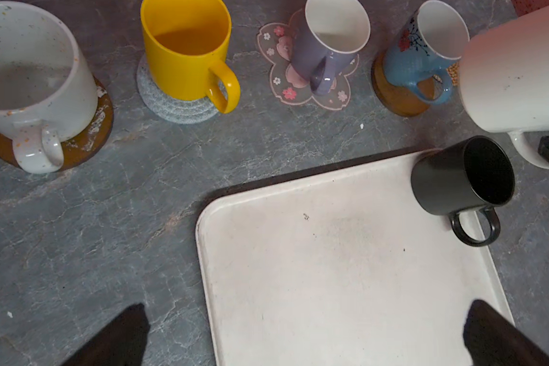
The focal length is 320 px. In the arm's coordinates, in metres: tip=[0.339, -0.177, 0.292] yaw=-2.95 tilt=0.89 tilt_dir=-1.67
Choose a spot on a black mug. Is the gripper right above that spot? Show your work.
Black mug: pixel (454, 177)
Going straight down, the gripper lands at: (216, 284)
Gap right in the picture ≈ 0.259 m
Gap up in the picture ≈ 0.111 m
Picture right, in the arm's axes = (cos(yaw), sin(yaw)) = (cos(-2.95), sin(-2.95)) = (-0.982, -0.190)
Picture up, in the arm's axes = (-sin(yaw), cos(yaw)) = (0.190, -0.982)
Move = gap right × picture right + gap up × picture up = 0.259 × (-0.982, -0.190) + 0.111 × (0.190, -0.982) = (-0.233, -0.158) m
Target = tip + move = (0.339, -0.177) + (-0.233, -0.158) = (0.106, -0.335) m
Distance to move = √((-0.233)² + (-0.158)²) = 0.282 m
Lined up (within 0.02 m)? 0.282 ≥ 0.02, so no
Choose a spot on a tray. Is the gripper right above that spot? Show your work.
Tray: pixel (298, 298)
Going straight down, the gripper lands at: (216, 284)
Gap right in the picture ≈ 0.091 m
Gap up in the picture ≈ -0.015 m
Picture right, in the arm's axes = (cos(yaw), sin(yaw)) = (cos(-2.95), sin(-2.95)) = (-0.982, -0.190)
Picture up, in the arm's axes = (-sin(yaw), cos(yaw)) = (0.190, -0.982)
Move = gap right × picture right + gap up × picture up = 0.091 × (-0.982, -0.190) + (-0.015) × (0.190, -0.982) = (-0.092, -0.003) m
Target = tip + move = (0.339, -0.177) + (-0.092, -0.003) = (0.247, -0.180) m
Distance to move = √((-0.092)² + (-0.003)²) = 0.092 m
Lined up (within 0.02 m)? 0.092 ≥ 0.02, so no
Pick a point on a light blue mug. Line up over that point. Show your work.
Light blue mug: pixel (422, 60)
Going straight down, the gripper lands at: (216, 284)
Gap right in the picture ≈ 0.222 m
Gap up in the picture ≈ 0.246 m
Picture right, in the arm's axes = (cos(yaw), sin(yaw)) = (cos(-2.95), sin(-2.95)) = (-0.982, -0.190)
Picture up, in the arm's axes = (-sin(yaw), cos(yaw)) = (0.190, -0.982)
Move = gap right × picture right + gap up × picture up = 0.222 × (-0.982, -0.190) + 0.246 × (0.190, -0.982) = (-0.171, -0.284) m
Target = tip + move = (0.339, -0.177) + (-0.171, -0.284) = (0.168, -0.461) m
Distance to move = √((-0.171)² + (-0.284)²) = 0.332 m
Already lined up (within 0.02 m)? 0.332 ≥ 0.02, so no
